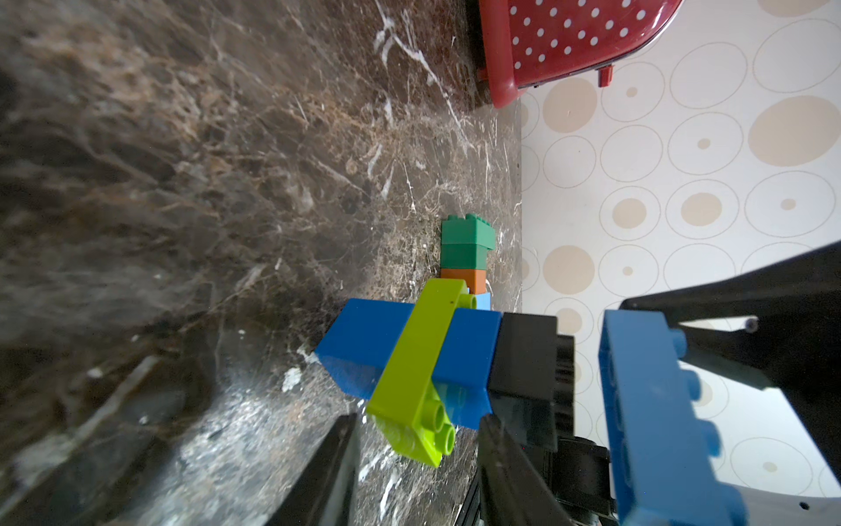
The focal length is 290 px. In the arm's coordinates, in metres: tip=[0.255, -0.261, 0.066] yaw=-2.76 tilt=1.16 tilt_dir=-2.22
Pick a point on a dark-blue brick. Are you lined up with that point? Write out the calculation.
Dark-blue brick: at (365, 346)
Spot straight below the gripper: (415, 429)
Gap right in the picture ≈ 0.015 m (measured in the arm's xy plane; from this camera angle, the point appears left of the landing spot)
Gap up in the picture ≈ 0.019 m
Picture right, in the arm's axes = (cos(yaw), sin(yaw)) = (cos(-2.76), sin(-2.76)) = (-0.928, -0.372)
Picture up, in the arm's axes = (-sin(yaw), cos(yaw)) = (0.372, -0.928)
Move = gap right * picture right + gap up * picture up = 0.015 * (-0.928, -0.372) + 0.019 * (0.372, -0.928) = (-0.007, -0.023) m
New position = tip + move = (0.255, -0.261) + (-0.007, -0.023) = (0.248, -0.284) m
Length of the move = sqrt((-0.007)^2 + (-0.023)^2) = 0.024 m
Lined up (within 0.02 m)? 0.024 >= 0.02, so no
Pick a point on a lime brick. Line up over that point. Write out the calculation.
Lime brick: at (419, 360)
Spot straight below the gripper: (415, 429)
Gap right in the picture ≈ 0.011 m
Gap up in the picture ≈ 0.017 m
Picture right, in the arm's axes = (cos(yaw), sin(yaw)) = (cos(-2.76), sin(-2.76)) = (-0.928, -0.372)
Picture up, in the arm's axes = (-sin(yaw), cos(yaw)) = (0.372, -0.928)
Move = gap right * picture right + gap up * picture up = 0.011 * (-0.928, -0.372) + 0.017 * (0.372, -0.928) = (-0.004, -0.020) m
New position = tip + move = (0.255, -0.261) + (-0.004, -0.020) = (0.251, -0.281) m
Length of the move = sqrt((-0.004)^2 + (-0.020)^2) = 0.02040 m
Already lined up (within 0.02 m)? 0.02040 >= 0.02, so no
